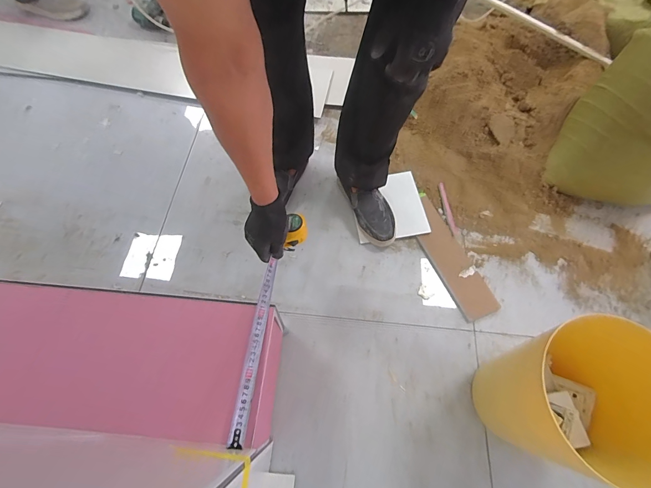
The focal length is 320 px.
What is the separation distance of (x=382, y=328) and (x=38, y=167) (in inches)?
39.90

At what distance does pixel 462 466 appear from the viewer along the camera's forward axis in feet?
1.968

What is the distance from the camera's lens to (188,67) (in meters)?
0.317

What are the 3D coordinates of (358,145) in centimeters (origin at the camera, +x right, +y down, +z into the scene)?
(7.4, -22.3, 71.4)

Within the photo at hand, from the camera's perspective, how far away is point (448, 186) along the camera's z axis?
89.6 cm

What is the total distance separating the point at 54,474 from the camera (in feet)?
1.669

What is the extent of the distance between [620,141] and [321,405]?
2.989 feet

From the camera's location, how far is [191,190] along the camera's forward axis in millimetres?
879

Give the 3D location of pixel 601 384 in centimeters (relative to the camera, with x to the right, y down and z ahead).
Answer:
(49.9, 25.3, 57.3)

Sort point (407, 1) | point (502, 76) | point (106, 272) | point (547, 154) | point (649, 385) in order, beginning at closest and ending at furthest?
point (407, 1)
point (649, 385)
point (106, 272)
point (547, 154)
point (502, 76)

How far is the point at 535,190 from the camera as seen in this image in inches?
34.31

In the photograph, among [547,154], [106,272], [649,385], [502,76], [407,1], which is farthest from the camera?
[502,76]

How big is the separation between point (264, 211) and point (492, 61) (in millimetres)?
948

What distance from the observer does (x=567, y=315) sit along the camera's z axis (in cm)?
74.1

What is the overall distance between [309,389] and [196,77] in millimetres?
585

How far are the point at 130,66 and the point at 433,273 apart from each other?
117.8 cm

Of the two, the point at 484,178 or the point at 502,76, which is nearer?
the point at 484,178

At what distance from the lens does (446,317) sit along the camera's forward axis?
73.9cm

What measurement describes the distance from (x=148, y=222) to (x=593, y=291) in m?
1.127

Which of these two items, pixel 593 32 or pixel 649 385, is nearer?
pixel 649 385

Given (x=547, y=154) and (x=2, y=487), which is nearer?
(x=2, y=487)

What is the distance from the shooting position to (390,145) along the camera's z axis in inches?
28.66

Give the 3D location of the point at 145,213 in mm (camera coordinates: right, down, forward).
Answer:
(-472, -81, 833)
